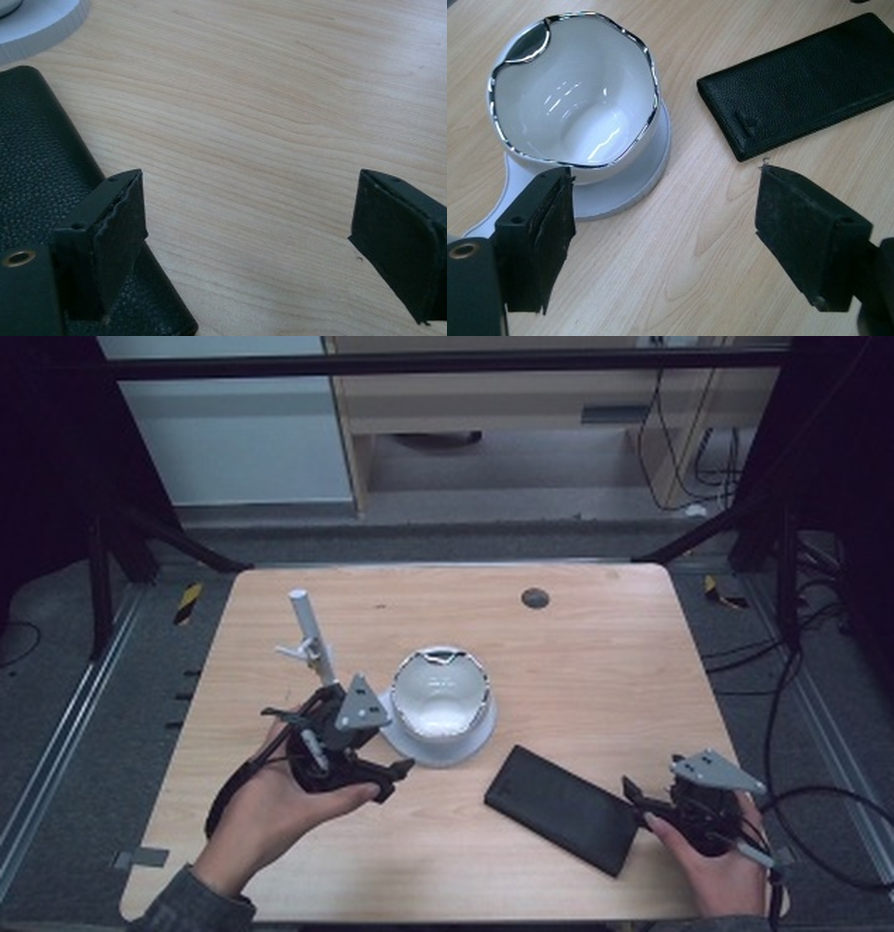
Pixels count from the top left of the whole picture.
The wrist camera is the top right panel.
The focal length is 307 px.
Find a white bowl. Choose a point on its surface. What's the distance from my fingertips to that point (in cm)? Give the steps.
Where the fingertips would meet: pixel (659, 190), depth ≈ 11.4 cm
White bowl: pixel (574, 99), depth ≈ 29.9 cm
Forward = object depth − fingertip depth = 29.9 − 11.4 = 18.5 cm
Right of the fingertips ≈ -6.7 cm
Down from the fingertips ≈ -7.6 cm
Distance = √(forward² + right² + down²) = √(18.5² + (-6.7)² + (-7.6)²) = 21.1 cm
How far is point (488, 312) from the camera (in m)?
0.05
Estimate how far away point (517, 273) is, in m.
0.07
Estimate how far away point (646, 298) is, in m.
0.25
